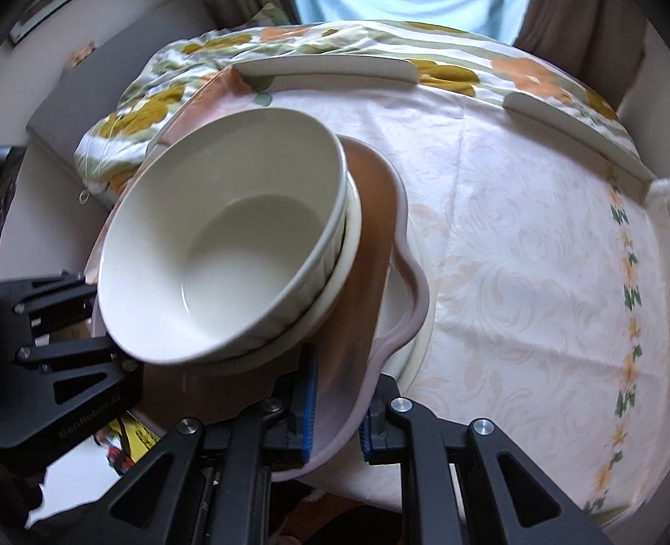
distance between pixel (323, 120) and pixel (223, 262) (m) ... 0.192
Euclidean pixel (179, 158)–pixel (350, 119) (m) ... 0.181
pixel (323, 120) camera depth (m) ... 0.248
pixel (336, 102) depth estimate (m) ... 0.259
